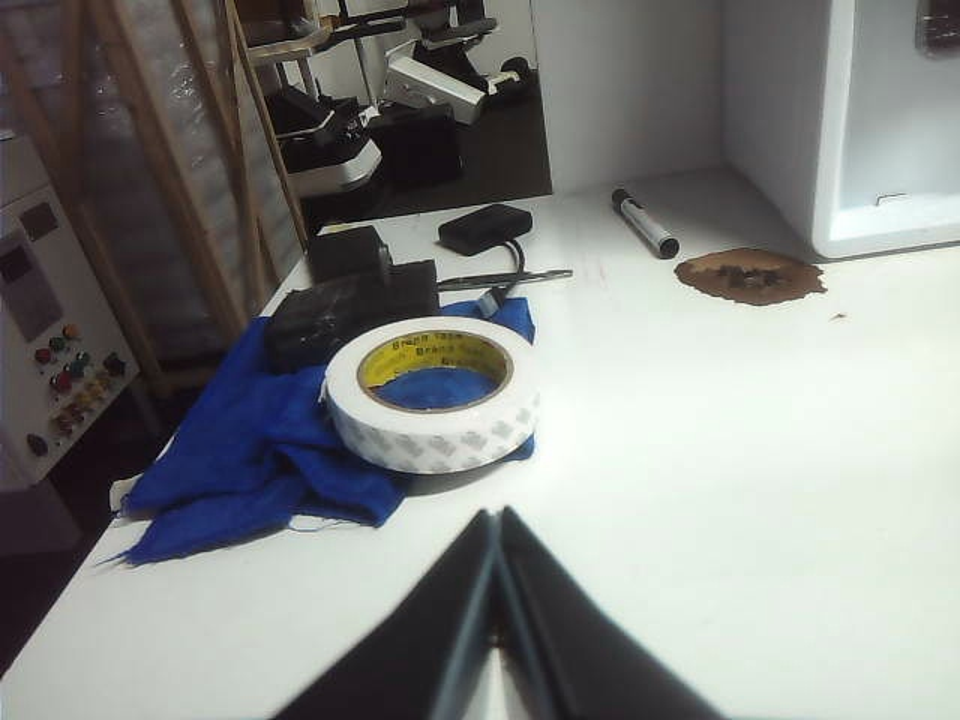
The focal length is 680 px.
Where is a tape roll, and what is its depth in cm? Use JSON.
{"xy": [468, 435], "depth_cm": 31.2}
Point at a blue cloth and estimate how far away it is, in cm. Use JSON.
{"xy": [258, 458], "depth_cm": 34.5}
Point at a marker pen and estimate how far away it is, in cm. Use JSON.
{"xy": [651, 231], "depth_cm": 54.0}
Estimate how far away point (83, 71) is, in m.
1.619
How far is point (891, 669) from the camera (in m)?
0.227
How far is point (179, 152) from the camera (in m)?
1.761
